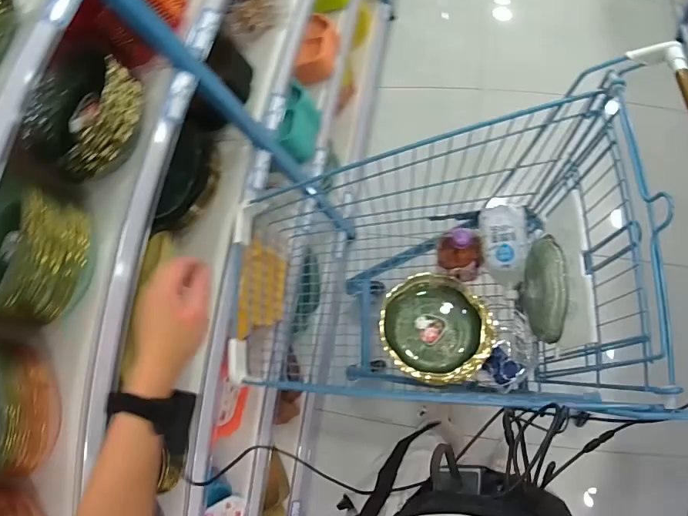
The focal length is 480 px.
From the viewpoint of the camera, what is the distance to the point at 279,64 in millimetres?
1055

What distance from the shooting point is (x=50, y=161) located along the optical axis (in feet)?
1.889

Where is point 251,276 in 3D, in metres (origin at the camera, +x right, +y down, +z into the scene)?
(-0.188, 0.037, 0.951)

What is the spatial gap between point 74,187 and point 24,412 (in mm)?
321

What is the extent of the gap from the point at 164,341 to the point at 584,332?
0.611 meters

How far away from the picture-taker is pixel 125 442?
1.241 feet

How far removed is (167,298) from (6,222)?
1.088ft

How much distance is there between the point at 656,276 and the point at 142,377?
0.597 m

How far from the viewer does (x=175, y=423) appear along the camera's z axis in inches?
17.50

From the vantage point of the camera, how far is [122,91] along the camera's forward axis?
59.8 cm

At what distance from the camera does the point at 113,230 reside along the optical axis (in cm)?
65.4

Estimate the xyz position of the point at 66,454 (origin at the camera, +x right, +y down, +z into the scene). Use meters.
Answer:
(-0.427, 0.291, 0.585)

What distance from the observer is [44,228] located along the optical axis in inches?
20.75

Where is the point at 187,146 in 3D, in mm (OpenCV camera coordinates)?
(-313, -225, 896)

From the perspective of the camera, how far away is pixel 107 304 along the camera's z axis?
0.628m

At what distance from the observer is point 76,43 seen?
1.954 feet
